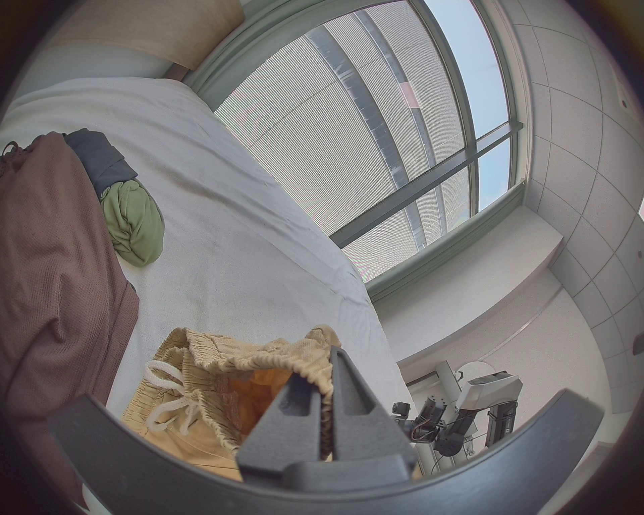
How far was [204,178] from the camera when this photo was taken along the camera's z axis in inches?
14.99

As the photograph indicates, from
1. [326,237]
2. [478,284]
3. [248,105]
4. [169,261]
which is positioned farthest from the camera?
[478,284]

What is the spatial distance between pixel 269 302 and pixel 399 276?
1792 mm

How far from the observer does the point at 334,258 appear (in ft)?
3.74

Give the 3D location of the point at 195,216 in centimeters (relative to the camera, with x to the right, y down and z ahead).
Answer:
(-26.2, -8.6, 30.7)

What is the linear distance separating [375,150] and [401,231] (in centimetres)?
80.6

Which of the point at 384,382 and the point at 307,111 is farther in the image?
the point at 307,111

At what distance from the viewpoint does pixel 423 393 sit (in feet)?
5.52

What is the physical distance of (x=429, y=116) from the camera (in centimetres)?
99.4

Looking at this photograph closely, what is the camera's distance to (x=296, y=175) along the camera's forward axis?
1.17 metres

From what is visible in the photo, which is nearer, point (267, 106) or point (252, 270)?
point (252, 270)

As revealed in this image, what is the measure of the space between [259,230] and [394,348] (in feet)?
6.54

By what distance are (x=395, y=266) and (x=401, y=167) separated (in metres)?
1.05

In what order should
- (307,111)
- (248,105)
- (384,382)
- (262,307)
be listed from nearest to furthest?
1. (262,307)
2. (384,382)
3. (248,105)
4. (307,111)

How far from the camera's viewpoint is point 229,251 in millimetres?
350

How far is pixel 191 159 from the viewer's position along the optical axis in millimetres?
361

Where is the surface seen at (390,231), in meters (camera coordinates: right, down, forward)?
(0.663, -0.250, 1.595)

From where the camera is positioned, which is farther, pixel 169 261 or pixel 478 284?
pixel 478 284

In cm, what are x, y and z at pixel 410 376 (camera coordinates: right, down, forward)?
(112.8, 151.6, 180.4)

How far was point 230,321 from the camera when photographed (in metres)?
0.26

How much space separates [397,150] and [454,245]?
132.8cm

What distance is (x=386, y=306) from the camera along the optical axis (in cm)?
208.1

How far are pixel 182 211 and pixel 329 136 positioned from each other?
1.09 m
